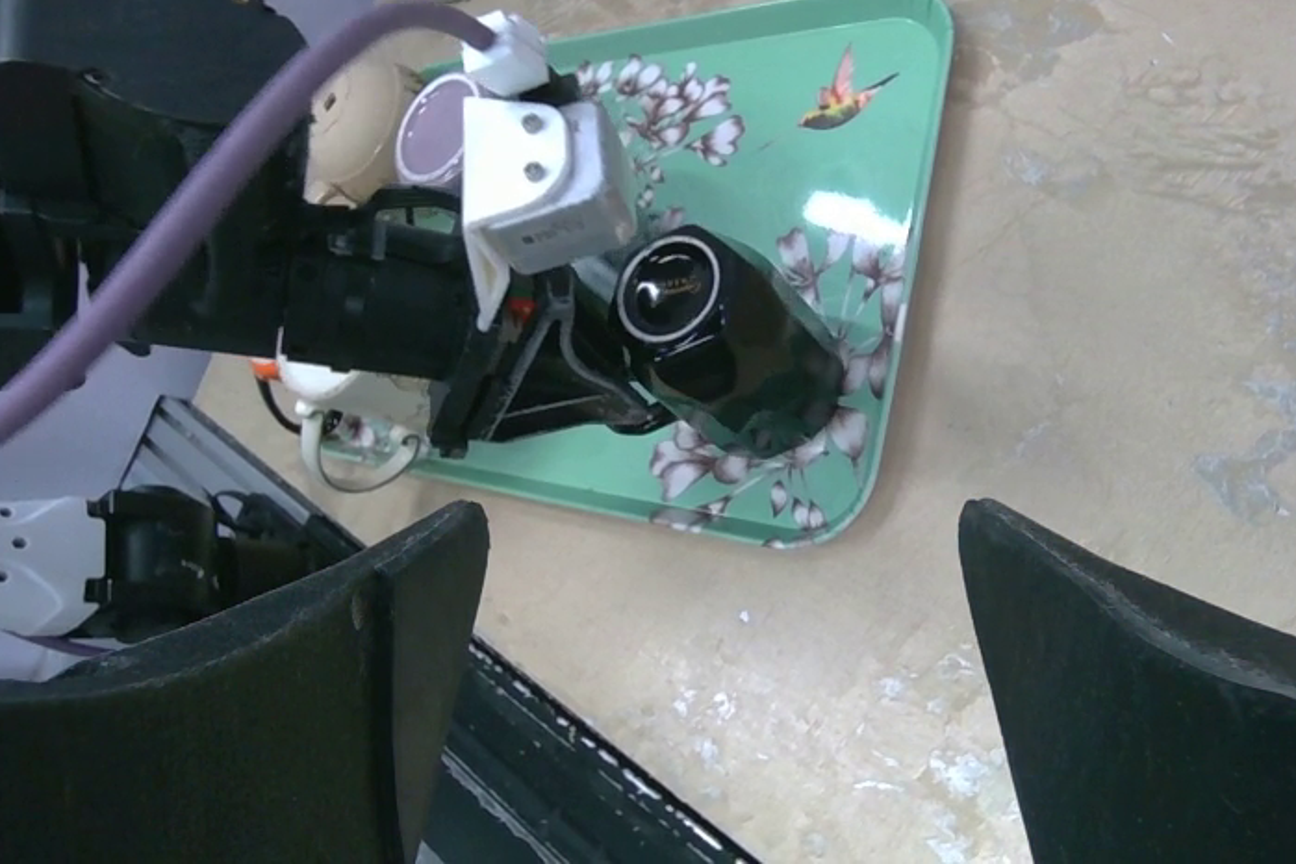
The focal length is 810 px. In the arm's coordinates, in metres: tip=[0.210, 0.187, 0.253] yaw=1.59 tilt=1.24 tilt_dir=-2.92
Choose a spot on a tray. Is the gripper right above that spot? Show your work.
Tray: pixel (794, 178)
Where the gripper would land: (1001, 604)
Error right in the picture ≈ -0.088 m
Error up in the picture ≈ 0.235 m
Picture right, in the arm's axes = (cos(yaw), sin(yaw)) = (cos(1.59), sin(1.59)) = (-0.019, 1.000)
Picture up, in the arm's axes = (-sin(yaw), cos(yaw)) = (-1.000, -0.019)
Move = error right * picture right + error up * picture up = -0.088 * (-0.019, 1.000) + 0.235 * (-1.000, -0.019) = (-0.233, -0.092) m
Target = tip + move = (0.210, 0.187) + (-0.233, -0.092) = (-0.023, 0.095) m
Distance to move = sqrt((-0.233)^2 + (-0.092)^2) = 0.251 m
Lined up (within 0.02 m)? 0.251 >= 0.02, so no
